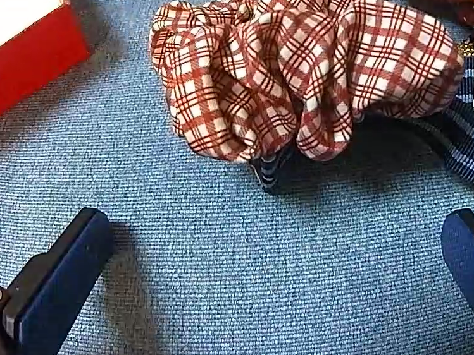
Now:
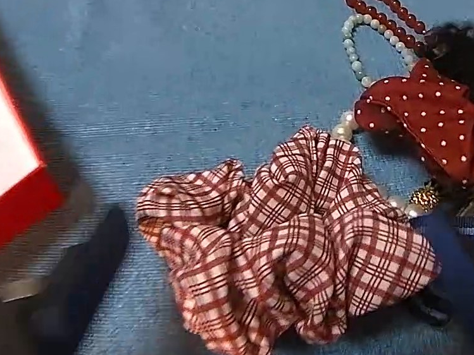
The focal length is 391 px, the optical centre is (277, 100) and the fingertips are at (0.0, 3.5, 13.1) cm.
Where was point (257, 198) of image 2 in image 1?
[264, 3]
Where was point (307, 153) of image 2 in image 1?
out of view
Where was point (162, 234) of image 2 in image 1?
[166, 43]
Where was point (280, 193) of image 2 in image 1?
out of view
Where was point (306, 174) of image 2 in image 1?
out of view
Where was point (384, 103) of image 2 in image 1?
out of view
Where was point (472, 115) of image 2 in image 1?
out of view
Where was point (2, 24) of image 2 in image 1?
out of view
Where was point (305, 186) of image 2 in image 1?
out of view
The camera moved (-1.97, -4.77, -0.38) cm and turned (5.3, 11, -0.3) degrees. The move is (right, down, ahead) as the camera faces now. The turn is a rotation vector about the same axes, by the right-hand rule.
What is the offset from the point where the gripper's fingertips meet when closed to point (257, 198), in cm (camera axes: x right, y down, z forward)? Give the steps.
Same point in image 1: (264, 3)
Lens distortion: small
With the camera's turn undone = (264, 3) rotated by (-5.3, -11, 0.3) degrees = (189, 39)
Shift in y = 39 - 198 = -159 px
Pixels from centre = 39 - 100 = -61 px
Depth = (focal length * move down - pixels from centre * move ahead) / shift = (391 * (-4.77) - (-61) * (-0.38)) / (-159) = (-1865.07 - 23.18) / (-159) = -1888.25 / (-159) = 11.9 cm
Right of the camera = (x - centre x) * depth / focal length = (257 - 277) * 11.9 / 391 = -0.6 cm
Down from the camera = (y - centre y) * depth / focal length = (198 - 100) * 11.9 / 391 = 3.0 cm
Offset = (right, down, depth) - fingertips = (-0.6, 3.0, 11.9) - (0.0, 3.5, 13.1) = (-0.6, -0.5, -1.2) cm
Between the fingers? yes
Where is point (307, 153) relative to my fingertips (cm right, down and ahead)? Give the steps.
Same point in image 1: out of view, so can't triangulate
Estimated depth ≈ 13.3 cm
Right of the camera = (x - centre x) * depth / focal length = (307 - 277) * 13.3 / 391 = 1.0 cm
Down from the camera = (y - centre y) * depth / focal length = (153 - 100) * 13.3 / 391 = 1.8 cm
Offset = (right, down, depth) - fingertips = (1.0, 1.8, 13.3) - (0.0, 3.5, 13.1) = (1.0, -1.7, 0.2) cm
Between the fingers? maybe
